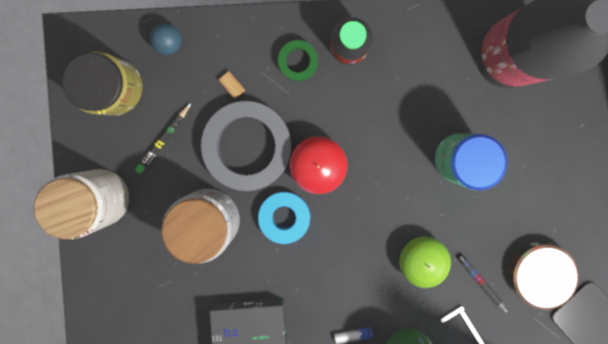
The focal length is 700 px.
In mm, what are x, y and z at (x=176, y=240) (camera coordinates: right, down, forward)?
(-149, 80, 826)

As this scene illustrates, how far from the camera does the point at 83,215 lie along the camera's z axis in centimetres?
80.2

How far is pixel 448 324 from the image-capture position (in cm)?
94.0

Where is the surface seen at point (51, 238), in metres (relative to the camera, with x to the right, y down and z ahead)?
(-0.668, 0.176, 1.886)

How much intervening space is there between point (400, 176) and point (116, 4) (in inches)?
46.86

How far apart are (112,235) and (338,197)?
0.30 metres

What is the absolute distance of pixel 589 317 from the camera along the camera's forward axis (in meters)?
0.93

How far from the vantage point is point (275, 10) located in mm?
921

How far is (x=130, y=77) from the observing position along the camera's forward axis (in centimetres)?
87.3

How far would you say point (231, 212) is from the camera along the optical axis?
879 millimetres

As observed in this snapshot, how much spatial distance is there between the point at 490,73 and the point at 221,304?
46.1 centimetres

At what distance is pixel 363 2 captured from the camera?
918 millimetres

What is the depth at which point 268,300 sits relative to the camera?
0.94 meters

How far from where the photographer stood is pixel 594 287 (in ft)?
3.03

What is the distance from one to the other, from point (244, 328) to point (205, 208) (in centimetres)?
18.3

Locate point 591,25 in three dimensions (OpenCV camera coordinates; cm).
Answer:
(25.4, -12.9, 60.8)
